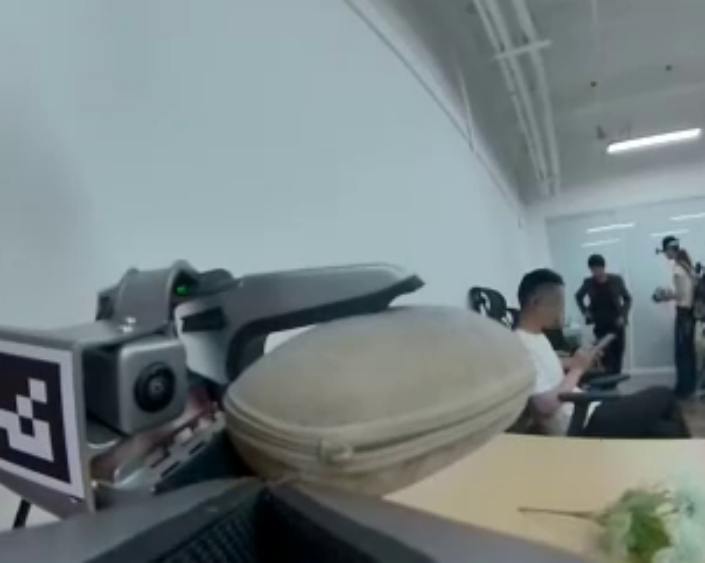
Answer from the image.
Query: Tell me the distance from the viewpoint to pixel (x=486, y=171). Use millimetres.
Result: ~2665 millimetres.
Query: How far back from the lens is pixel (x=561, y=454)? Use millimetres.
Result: ~676 millimetres.
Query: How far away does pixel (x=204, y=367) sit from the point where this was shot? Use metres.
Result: ~0.143 metres.
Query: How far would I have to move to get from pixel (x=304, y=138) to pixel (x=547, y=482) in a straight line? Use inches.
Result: ~32.8 inches.
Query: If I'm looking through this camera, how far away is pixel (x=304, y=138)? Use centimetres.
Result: ~76.5 centimetres.
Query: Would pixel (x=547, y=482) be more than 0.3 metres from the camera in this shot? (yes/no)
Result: Yes.
